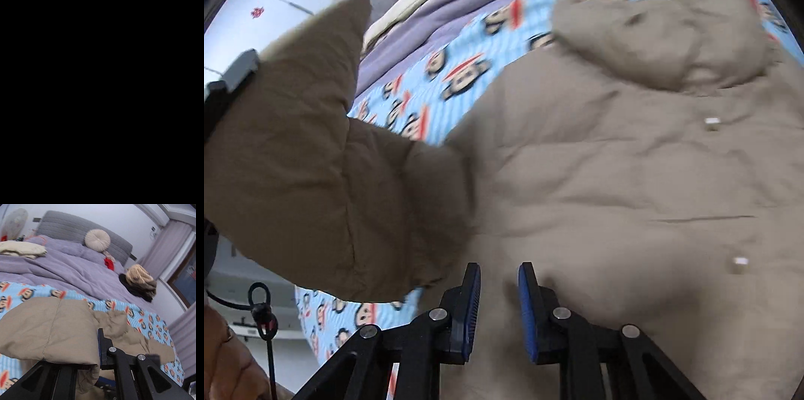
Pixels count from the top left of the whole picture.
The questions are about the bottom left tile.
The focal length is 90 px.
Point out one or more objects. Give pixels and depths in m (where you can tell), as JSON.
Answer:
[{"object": "purple duvet", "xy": [58, 270], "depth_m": 0.480}, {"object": "grey headboard", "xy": [71, 228]}, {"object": "round cushion", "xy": [97, 240], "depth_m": 1.141}, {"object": "folded cream cloth", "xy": [19, 249]}]

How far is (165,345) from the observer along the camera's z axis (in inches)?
20.19

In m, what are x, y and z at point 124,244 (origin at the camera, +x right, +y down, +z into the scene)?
(0.468, -1.030, 1.388)

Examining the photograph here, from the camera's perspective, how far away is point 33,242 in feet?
2.291

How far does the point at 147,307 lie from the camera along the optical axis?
79.6 centimetres

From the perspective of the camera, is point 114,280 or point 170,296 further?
point 170,296

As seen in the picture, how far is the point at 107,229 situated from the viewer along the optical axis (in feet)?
3.853

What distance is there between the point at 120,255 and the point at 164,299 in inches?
41.90

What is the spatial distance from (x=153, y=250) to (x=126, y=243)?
2.045 ft

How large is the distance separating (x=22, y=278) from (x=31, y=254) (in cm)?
21.3

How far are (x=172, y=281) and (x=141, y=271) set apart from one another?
1.092 meters

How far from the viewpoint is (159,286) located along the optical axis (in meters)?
1.372

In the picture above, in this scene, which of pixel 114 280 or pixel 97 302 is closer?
pixel 97 302

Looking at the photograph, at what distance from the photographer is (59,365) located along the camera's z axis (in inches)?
2.12

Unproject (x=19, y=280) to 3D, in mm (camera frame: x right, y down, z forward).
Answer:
(-390, -115, 333)

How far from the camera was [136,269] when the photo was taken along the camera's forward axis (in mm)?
759

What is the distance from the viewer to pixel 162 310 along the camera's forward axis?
1.218 meters

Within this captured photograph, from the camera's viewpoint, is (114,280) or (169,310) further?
(169,310)
